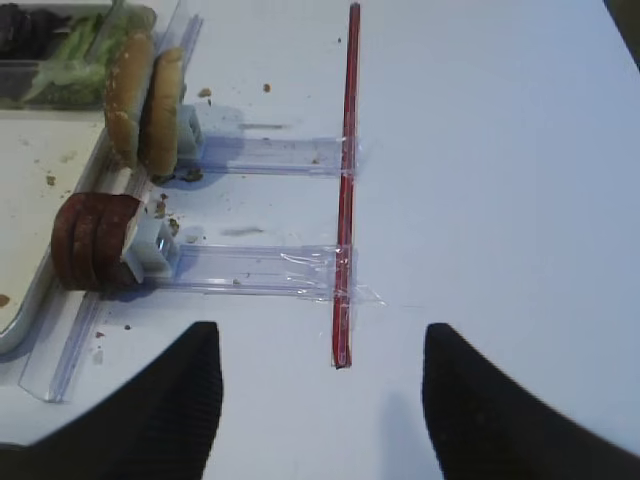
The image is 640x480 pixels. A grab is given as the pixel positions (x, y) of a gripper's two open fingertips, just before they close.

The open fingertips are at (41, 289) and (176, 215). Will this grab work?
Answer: Yes

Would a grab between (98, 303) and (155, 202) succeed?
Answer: Yes

